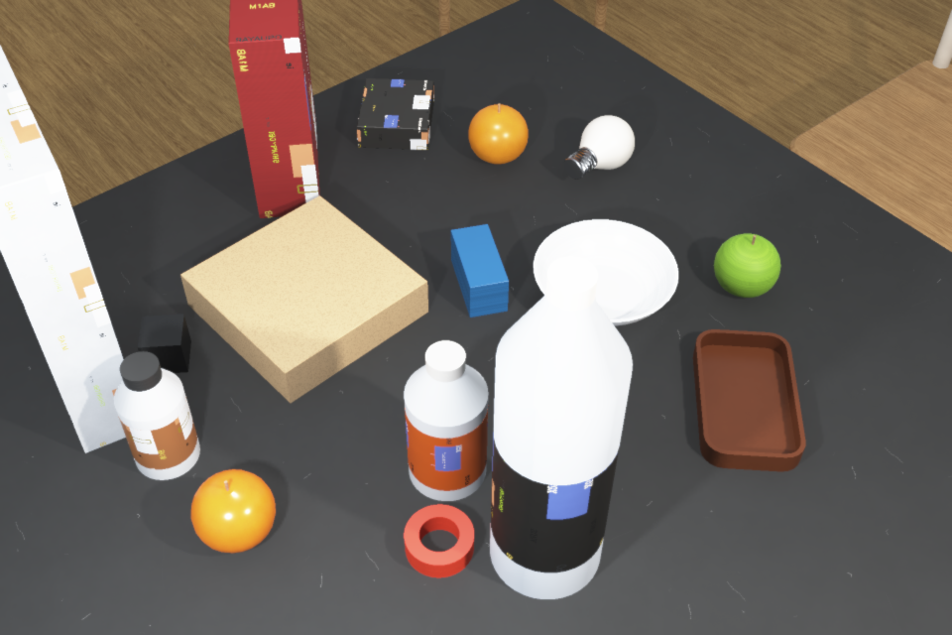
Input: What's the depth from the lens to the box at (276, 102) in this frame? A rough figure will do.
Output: 1.06 meters
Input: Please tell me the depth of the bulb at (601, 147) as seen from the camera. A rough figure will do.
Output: 1.18 meters
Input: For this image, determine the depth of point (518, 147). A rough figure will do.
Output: 1.20 meters
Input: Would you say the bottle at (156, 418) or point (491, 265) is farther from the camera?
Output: Point (491, 265)
